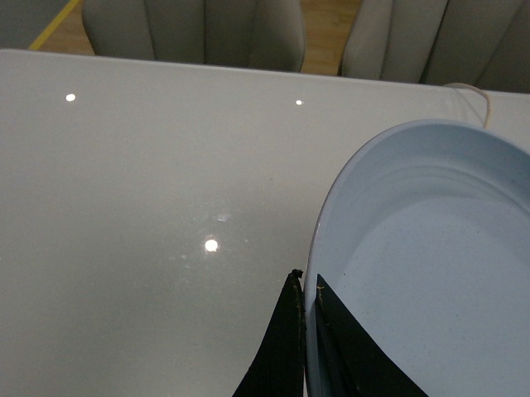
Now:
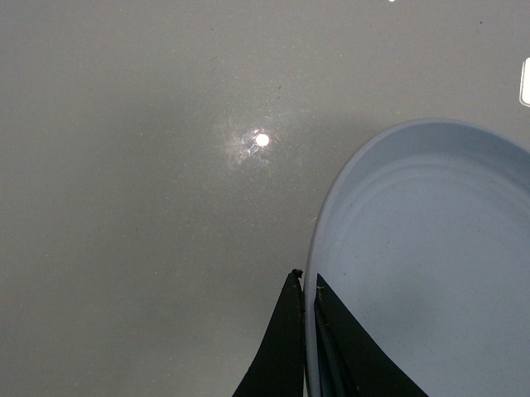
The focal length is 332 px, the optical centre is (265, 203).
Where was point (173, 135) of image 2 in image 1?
[102, 288]
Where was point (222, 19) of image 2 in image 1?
[125, 212]
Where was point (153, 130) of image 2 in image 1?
[90, 288]
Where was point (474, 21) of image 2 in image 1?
[271, 181]
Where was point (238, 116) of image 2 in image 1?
[139, 268]
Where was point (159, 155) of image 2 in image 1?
[94, 303]
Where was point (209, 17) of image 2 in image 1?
[118, 212]
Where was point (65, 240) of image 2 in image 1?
[40, 369]
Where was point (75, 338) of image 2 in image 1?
out of view
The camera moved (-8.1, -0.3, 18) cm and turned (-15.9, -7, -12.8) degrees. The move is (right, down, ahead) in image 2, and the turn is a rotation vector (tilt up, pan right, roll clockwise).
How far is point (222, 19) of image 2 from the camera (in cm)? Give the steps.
Same point in image 1: (125, 212)
Lens distortion: small
Without the rotation = (125, 212) rotated by (15.9, 7, 12.8) degrees = (177, 93)
Disparity in y = 93 - 19 = 74 px
Pixels from centre = 93 - 203 = -110 px
Depth = (focal length * move down - pixels from centre * move ahead) / disparity = (332 * (-0.3) - (-110) * 18) / 74 = (-99.6 - (-1980)) / 74 = 1880.4 / 74 = 25.4 cm
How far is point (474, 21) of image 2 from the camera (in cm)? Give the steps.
Same point in image 1: (271, 181)
Lens distortion: small
Without the rotation = (271, 181) rotated by (15.9, 7, 12.8) degrees = (329, 91)
Disparity in x = 329 - 474 = -145 px
Pixels from centre = 329 - 265 = 64 px
Depth = (focal length * move right - pixels from centre * move ahead) / disparity = (332 * (-8.1) - 64 * 18) / (-145) = (-2689.2 - 1152) / (-145) = -3841.2 / (-145) = 26.5 cm
